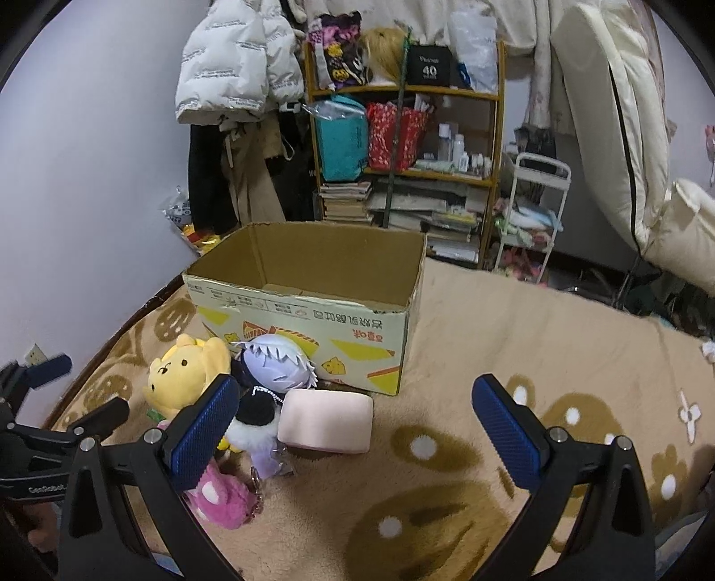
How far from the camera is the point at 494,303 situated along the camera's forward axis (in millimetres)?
373

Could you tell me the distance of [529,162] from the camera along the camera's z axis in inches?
24.49

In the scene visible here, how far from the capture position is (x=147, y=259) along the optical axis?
940mm

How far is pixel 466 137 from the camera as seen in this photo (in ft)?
3.050

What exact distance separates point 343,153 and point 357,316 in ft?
2.820

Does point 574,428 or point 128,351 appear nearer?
point 574,428

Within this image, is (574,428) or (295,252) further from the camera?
(295,252)

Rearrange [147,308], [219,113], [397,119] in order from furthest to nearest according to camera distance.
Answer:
[147,308], [397,119], [219,113]

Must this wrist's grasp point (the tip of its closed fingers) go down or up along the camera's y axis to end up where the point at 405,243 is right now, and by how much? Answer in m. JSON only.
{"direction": "up", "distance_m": 0.098}

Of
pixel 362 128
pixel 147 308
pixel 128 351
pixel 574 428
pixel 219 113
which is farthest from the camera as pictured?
pixel 147 308

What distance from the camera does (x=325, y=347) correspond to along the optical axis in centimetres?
24.4

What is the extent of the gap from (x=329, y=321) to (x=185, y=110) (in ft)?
2.467

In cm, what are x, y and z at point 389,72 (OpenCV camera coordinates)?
(11.8, -78.9, 72.5)

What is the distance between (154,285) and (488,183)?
1.434 m

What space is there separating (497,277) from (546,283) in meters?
0.847

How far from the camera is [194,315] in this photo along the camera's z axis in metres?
0.389

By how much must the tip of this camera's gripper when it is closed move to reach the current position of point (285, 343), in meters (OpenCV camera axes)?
(-0.061, 0.003, 0.096)

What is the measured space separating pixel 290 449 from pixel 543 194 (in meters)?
1.152

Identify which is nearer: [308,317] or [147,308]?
[308,317]

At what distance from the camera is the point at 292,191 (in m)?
1.113

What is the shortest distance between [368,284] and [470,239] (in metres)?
0.833

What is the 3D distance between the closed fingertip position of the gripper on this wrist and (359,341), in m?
0.096

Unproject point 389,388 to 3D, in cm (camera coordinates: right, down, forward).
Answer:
(3.3, 8.9, 25.7)

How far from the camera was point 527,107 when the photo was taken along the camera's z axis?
769mm

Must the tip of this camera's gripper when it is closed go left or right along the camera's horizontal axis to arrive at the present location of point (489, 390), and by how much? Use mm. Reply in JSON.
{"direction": "right", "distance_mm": 48}

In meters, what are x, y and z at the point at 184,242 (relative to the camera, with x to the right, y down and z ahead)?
(-0.810, -0.259, 1.103)

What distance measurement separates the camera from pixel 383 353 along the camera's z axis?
227mm
